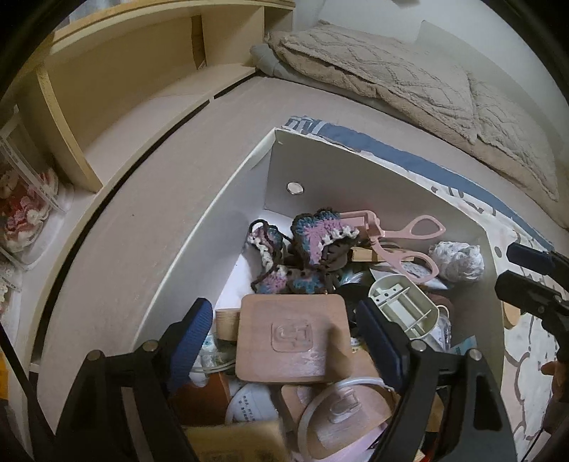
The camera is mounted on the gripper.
Between the surface at (452, 245) and the surface at (462, 167), the one lying at greater depth is the surface at (462, 167).
Seen from the camera, the surface at (248, 144) lies further off than the surface at (279, 316) by about 215 millimeters.
Between the surface at (290, 138) and the surface at (382, 96), the lens is nearest to the surface at (290, 138).
A straight line from the surface at (336, 68) to the surface at (452, 245) would be 602 millimeters long.
